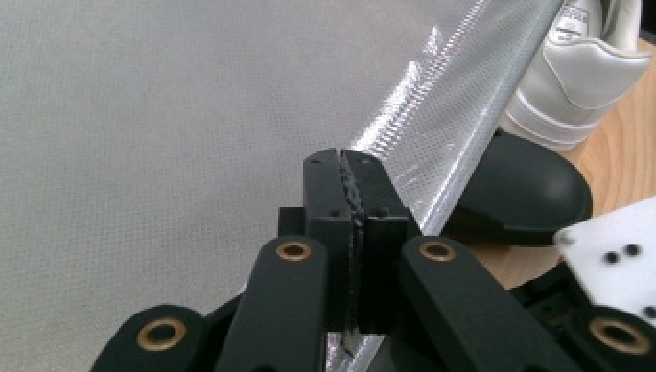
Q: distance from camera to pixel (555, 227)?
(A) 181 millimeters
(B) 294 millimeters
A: (B) 294 millimeters
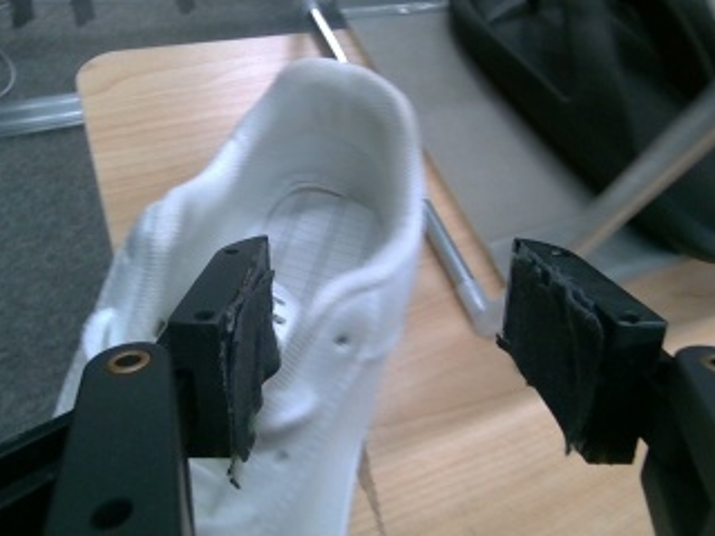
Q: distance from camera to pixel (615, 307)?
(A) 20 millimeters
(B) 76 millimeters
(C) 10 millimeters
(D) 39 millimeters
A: (B) 76 millimeters
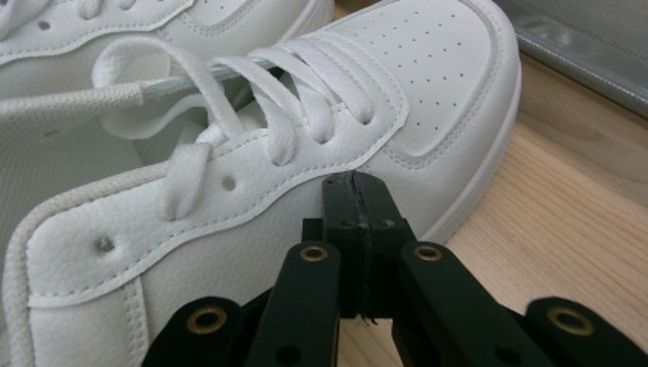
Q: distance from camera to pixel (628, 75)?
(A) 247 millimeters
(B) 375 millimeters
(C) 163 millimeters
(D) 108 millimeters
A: (C) 163 millimeters
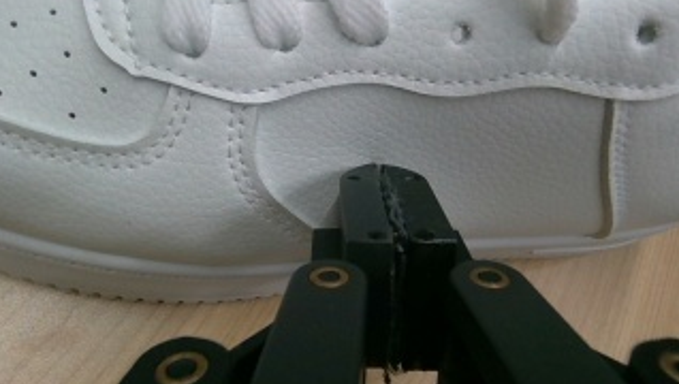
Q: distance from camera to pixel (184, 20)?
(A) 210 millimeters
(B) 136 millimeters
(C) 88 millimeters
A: (C) 88 millimeters
